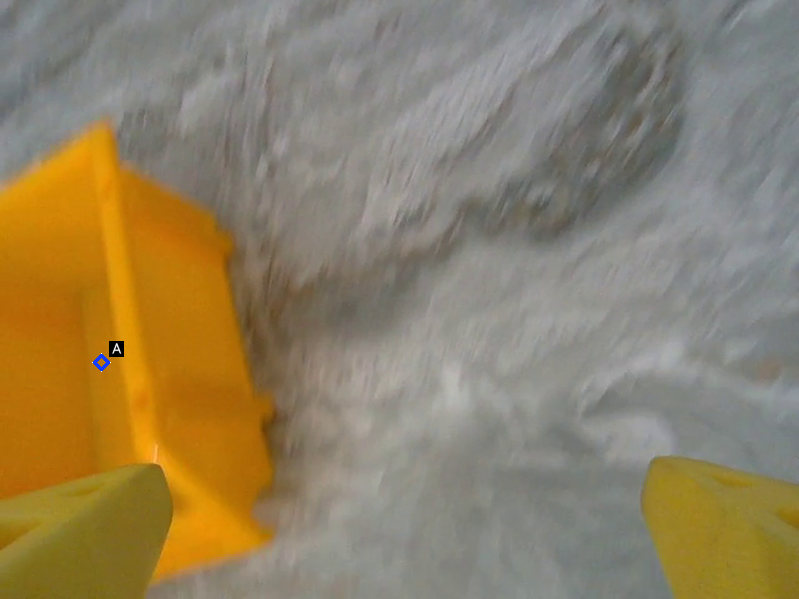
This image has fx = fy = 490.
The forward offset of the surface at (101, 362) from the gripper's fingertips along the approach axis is 16.0 cm.
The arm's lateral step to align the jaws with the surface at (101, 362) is 16.7 cm left.
